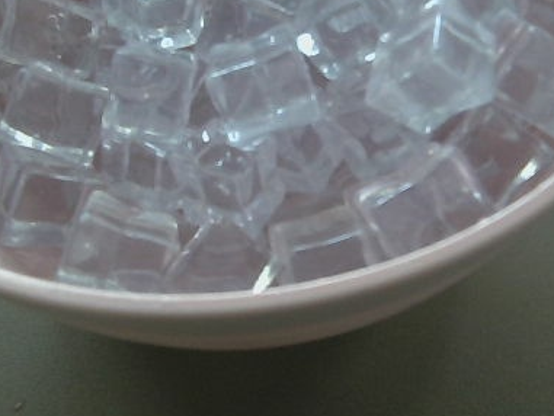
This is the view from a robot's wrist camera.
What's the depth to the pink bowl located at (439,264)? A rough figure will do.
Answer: It's about 0.11m away.
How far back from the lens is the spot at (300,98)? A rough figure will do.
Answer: Somewhere near 0.17m.
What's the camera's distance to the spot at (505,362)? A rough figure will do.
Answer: It's roughly 0.20m from the lens.
